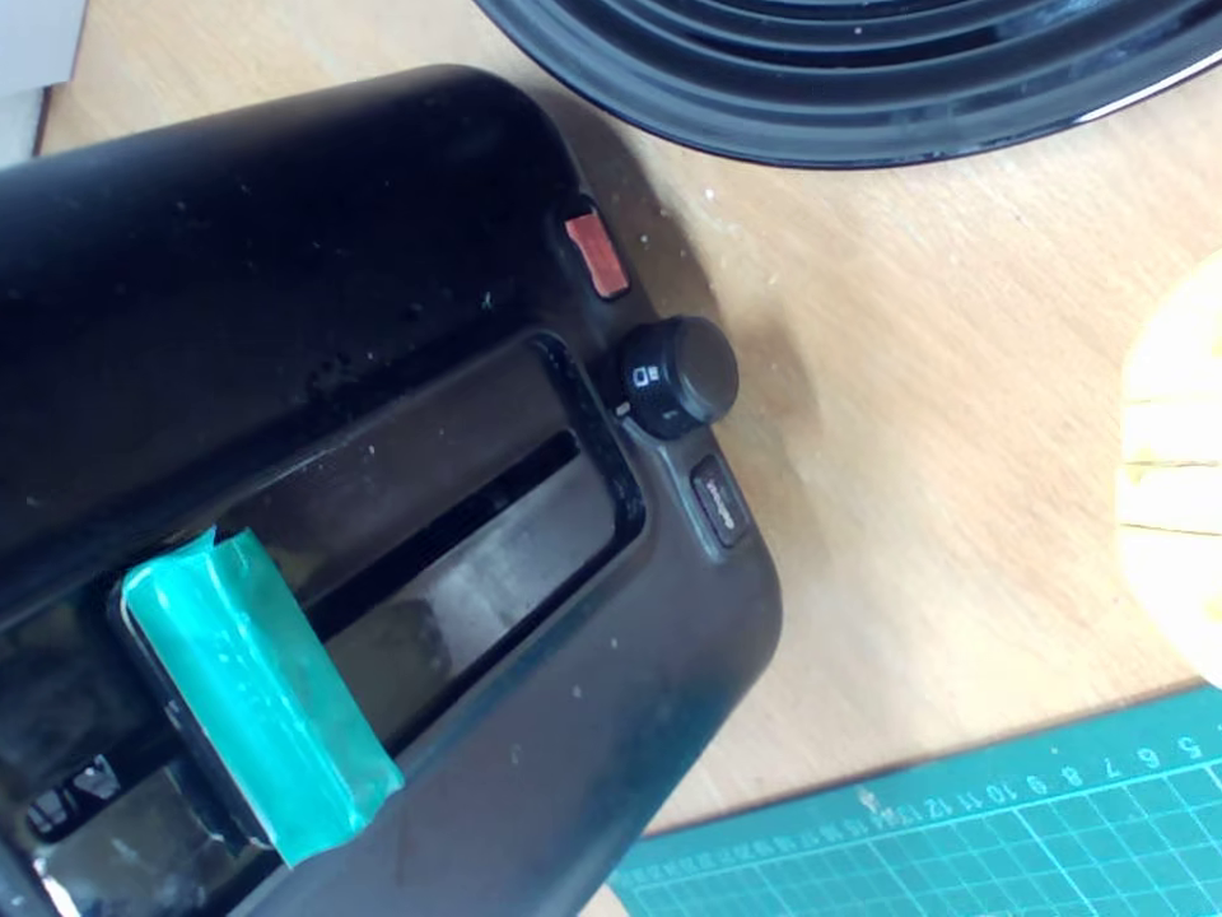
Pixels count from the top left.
Q: A robot must reject the incorrect claim about distance to the camera. Which does it reject: the toaster is nearer or the dark button near (719, 499) is nearer?
A: The dark button is nearer
Q: From the camera's view, is the claim 'the toaster is not left of the black dial' mistaken?
A: Yes
Q: Moving the center of a region of interest from the black dial over to the toaster, is the horizontal move to the left or right?
A: Left
Q: If the red button near (595, 252) and the toaster were slid sideways until both sat on one line of sight from the camera, which would block the view of the other, the toaster or the red button near (595, 252)?
A: The toaster
